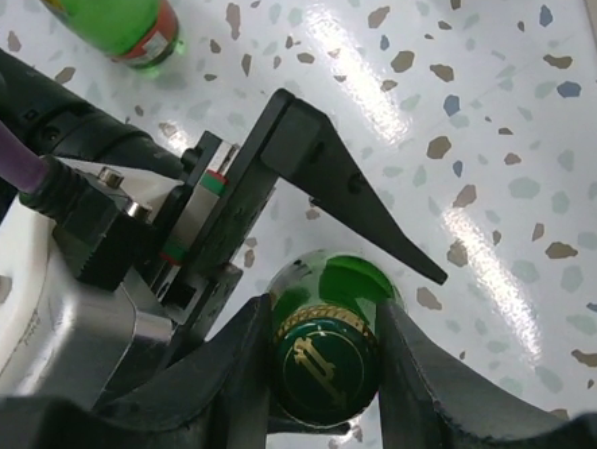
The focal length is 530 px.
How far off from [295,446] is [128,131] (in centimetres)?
16.4

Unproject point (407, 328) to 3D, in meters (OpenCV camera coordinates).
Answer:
(0.025, 0.023, 0.118)

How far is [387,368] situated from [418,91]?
33.1cm

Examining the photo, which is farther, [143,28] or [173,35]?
[173,35]

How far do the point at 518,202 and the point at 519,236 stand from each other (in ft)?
0.078

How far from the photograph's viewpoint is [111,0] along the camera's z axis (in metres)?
0.363

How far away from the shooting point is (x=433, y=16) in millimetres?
394

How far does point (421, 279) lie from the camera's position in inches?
14.64

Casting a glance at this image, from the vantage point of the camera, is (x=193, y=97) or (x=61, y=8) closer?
(x=61, y=8)

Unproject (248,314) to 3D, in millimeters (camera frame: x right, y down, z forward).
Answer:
(-12, 22, 127)

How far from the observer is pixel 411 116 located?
38.8 centimetres

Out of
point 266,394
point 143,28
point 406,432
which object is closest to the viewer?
point 406,432

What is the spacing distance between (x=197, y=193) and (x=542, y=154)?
289 mm

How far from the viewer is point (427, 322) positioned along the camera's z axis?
0.367 m

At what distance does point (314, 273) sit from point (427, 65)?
26.3 cm

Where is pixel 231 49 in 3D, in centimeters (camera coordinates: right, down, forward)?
(-5.3, -13.8, 42.9)

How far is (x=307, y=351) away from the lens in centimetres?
10.2

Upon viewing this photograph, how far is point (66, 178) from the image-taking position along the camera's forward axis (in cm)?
11.6

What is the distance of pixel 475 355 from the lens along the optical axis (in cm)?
35.7

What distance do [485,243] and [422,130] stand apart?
0.094 meters

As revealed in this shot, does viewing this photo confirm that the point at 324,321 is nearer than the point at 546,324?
Yes

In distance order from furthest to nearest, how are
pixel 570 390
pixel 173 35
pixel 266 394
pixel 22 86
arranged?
pixel 173 35 > pixel 570 390 > pixel 22 86 > pixel 266 394

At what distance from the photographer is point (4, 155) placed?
0.107 metres
